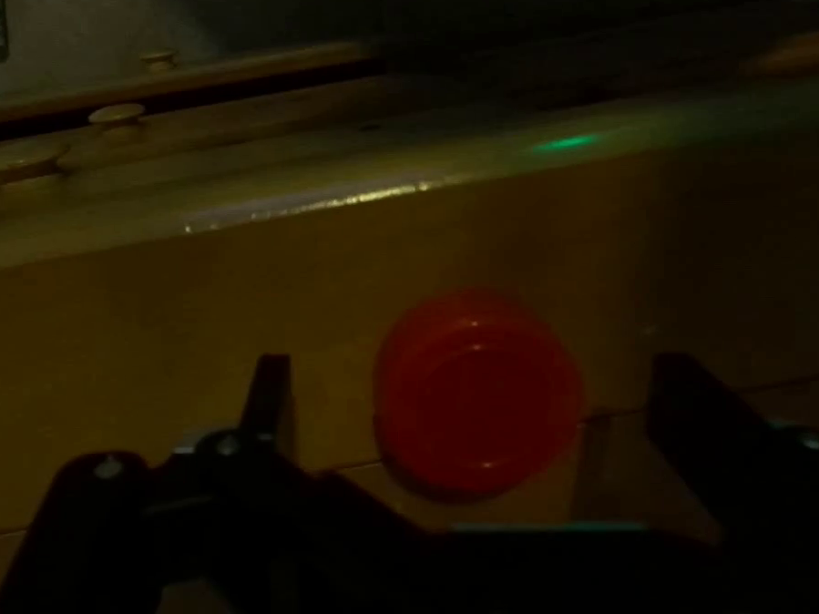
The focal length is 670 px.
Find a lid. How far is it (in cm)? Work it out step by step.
Pixel: (478, 383)
Opposite edges: (375, 393), (581, 393)
Span in pixels = 581 - 375 = 206 px
Real span ≈ 5.7 cm
Depth = focal length · real span / span in pixels = 670 · 5.7 / 206 = 18.5 cm
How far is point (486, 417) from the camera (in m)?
0.179
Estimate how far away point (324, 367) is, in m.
0.188
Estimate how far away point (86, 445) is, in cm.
19.2
